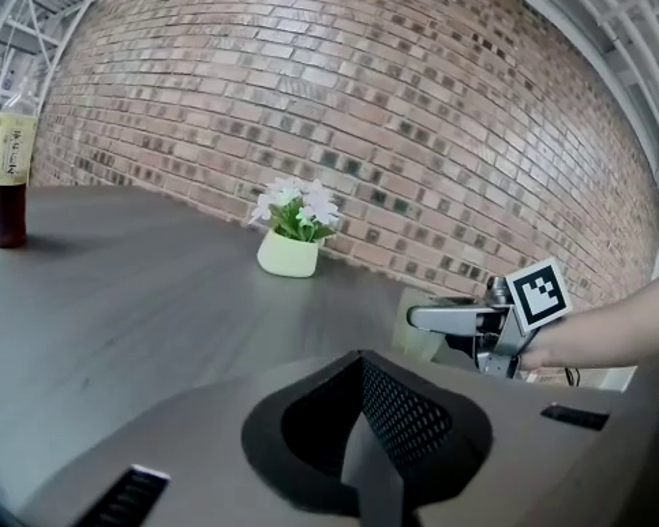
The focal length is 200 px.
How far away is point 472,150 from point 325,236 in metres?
0.595

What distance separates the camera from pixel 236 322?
0.840ft

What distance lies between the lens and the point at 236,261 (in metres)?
0.414

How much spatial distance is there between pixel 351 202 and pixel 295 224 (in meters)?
0.288

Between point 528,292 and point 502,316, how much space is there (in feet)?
0.126

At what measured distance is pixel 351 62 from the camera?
0.487 metres

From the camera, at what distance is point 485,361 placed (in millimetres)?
196

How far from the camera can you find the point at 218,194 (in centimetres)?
64.1

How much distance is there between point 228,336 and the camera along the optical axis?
0.229 metres

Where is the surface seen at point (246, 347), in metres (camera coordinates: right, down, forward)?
(-0.095, 0.095, 0.225)

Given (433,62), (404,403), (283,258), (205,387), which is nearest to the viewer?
(404,403)

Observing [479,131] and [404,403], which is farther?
[479,131]

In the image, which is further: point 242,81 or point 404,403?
point 242,81

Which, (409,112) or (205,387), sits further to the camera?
(409,112)

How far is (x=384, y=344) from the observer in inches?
12.34

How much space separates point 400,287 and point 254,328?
1.587 feet

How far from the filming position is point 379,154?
57.3cm

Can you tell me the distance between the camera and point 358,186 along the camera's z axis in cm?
60.7

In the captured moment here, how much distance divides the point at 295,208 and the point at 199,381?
30.1 cm

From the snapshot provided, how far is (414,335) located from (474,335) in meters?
0.071

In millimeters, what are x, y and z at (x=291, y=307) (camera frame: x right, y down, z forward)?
(-62, 71, 332)

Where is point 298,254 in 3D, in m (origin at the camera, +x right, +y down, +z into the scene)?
(-0.064, -0.018, 0.424)

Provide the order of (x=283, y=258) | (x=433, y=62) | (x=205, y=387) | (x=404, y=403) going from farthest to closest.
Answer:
(x=433, y=62) → (x=283, y=258) → (x=205, y=387) → (x=404, y=403)
